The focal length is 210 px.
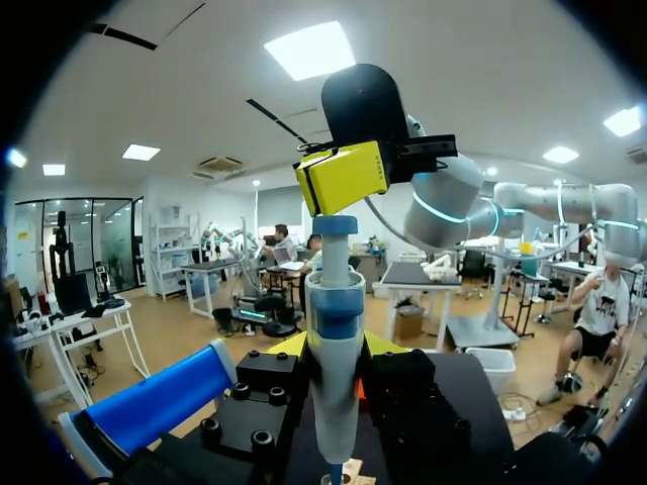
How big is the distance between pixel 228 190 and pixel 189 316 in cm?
397.6

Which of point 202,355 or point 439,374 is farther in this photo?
point 439,374

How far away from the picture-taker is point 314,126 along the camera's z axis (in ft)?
8.439

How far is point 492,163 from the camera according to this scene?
3.001 meters

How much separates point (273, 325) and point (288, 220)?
442.2cm

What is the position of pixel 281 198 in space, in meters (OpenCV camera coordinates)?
(-1.482, -1.531, 5.890)

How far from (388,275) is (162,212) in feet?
14.460

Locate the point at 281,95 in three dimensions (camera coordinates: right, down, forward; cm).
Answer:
(-53.4, -161.5, 173.2)

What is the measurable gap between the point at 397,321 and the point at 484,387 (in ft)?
6.364

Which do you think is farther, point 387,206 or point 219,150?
point 387,206

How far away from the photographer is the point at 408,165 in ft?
0.500

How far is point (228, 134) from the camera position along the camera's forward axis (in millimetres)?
2430

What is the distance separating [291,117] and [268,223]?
4.112m

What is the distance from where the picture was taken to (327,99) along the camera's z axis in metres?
0.156

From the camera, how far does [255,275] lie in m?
2.893

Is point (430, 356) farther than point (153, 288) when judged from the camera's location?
No

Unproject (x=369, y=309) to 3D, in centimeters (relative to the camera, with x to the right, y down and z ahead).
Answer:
(55.5, 88.7, 318.9)

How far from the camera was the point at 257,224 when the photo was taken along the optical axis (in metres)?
6.137

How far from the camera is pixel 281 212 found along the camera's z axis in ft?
19.425

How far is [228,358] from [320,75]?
2132mm

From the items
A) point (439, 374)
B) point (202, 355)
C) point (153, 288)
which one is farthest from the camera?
point (153, 288)

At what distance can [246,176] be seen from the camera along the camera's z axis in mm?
4286

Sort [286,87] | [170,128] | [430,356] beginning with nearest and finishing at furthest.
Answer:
1. [430,356]
2. [286,87]
3. [170,128]
